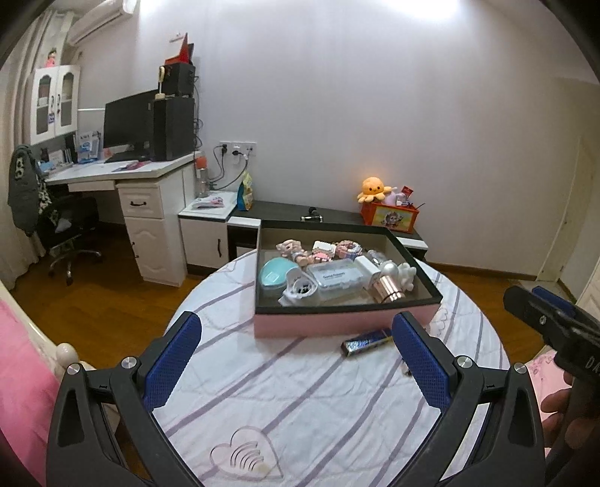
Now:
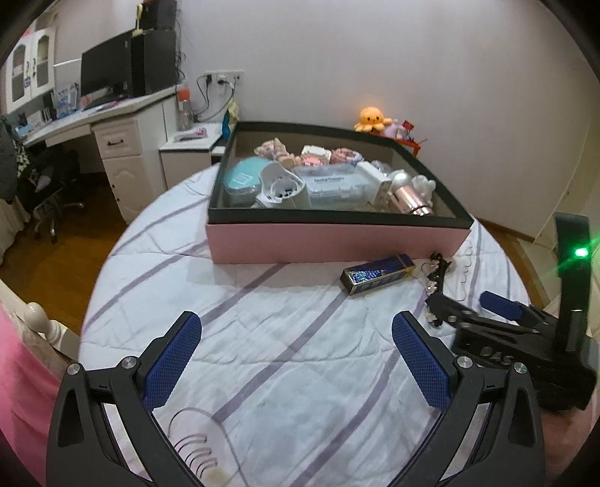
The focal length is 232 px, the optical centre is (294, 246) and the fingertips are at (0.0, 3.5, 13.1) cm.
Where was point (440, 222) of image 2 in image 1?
[415, 303]
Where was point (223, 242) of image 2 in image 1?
[262, 326]
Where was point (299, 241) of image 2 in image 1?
[313, 324]
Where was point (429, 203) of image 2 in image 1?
[409, 287]
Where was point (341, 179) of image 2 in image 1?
[343, 274]
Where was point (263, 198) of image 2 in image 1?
[288, 293]
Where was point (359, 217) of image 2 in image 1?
[354, 308]
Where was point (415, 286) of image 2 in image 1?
[394, 350]
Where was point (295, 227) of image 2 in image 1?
[311, 316]
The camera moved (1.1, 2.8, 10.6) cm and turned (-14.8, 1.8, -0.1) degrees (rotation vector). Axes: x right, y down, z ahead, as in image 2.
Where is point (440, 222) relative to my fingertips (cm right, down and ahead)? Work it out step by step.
In image 1: (415, 303)
Lens distortion: too large to triangulate
Depth ≈ 20.0 cm
Right of the camera ≈ 14.8 cm
Down from the camera ≈ -2.4 cm
From the fingertips = (right, down, depth) - fingertips = (14.8, -2.4, 20.0) - (0.0, 3.5, 13.1) = (14.8, -5.9, 6.9) cm
Would closing now pinch that exact spot? no
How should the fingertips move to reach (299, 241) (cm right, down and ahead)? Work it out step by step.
In image 1: (313, 324)
Lens distortion: too large to triangulate
Depth ≈ 19.1 cm
Right of the camera = (x - centre x) * depth / focal length = (299 - 294) * 19.1 / 232 = 0.4 cm
Down from the camera = (y - centre y) * depth / focal length = (241 - 246) * 19.1 / 232 = -0.4 cm
From the fingertips = (right, down, depth) - fingertips = (0.4, -0.4, 19.1) - (0.0, 3.5, 13.1) = (0.4, -3.9, 6.0) cm
Would closing now pinch that exact spot? no
